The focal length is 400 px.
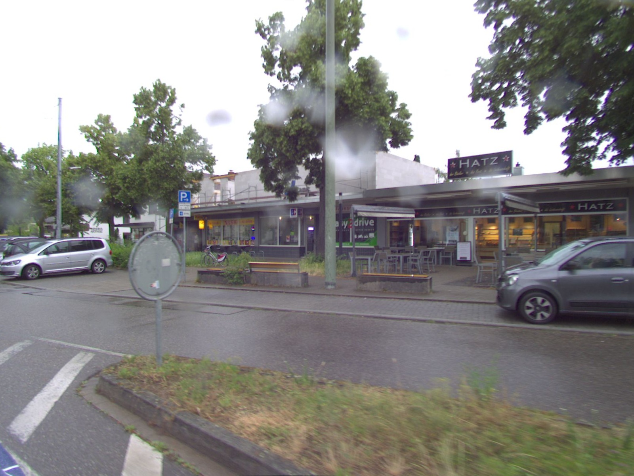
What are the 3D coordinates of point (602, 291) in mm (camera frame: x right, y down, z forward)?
(4858, 893, 7087)

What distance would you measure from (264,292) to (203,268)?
32.2 feet

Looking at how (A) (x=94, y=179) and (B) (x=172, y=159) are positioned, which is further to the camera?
(A) (x=94, y=179)

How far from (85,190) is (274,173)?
17.2 metres

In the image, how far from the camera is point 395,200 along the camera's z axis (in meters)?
20.8

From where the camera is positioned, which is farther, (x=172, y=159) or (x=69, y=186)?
(x=69, y=186)

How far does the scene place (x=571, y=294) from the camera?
7.23 meters

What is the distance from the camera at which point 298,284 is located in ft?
39.3

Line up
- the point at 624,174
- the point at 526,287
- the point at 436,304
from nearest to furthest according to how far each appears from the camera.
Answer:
the point at 526,287 < the point at 436,304 < the point at 624,174

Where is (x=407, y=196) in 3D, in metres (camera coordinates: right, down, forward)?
(4.58, -2.02, 20.43)

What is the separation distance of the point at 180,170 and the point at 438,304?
60.7 ft

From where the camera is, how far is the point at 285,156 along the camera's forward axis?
16.7m

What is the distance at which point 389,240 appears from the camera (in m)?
22.9

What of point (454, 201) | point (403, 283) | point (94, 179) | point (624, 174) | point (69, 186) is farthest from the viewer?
point (94, 179)

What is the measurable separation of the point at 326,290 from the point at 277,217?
55.1ft

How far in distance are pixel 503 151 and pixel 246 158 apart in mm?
11363

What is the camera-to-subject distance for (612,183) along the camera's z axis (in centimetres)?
1548

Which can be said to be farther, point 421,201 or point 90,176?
point 90,176

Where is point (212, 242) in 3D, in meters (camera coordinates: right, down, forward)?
(-8.80, 0.33, 32.57)

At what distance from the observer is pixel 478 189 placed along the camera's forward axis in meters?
18.4

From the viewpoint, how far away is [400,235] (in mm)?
23630

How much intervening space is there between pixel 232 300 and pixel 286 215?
1716cm

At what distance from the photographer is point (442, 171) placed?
132 ft
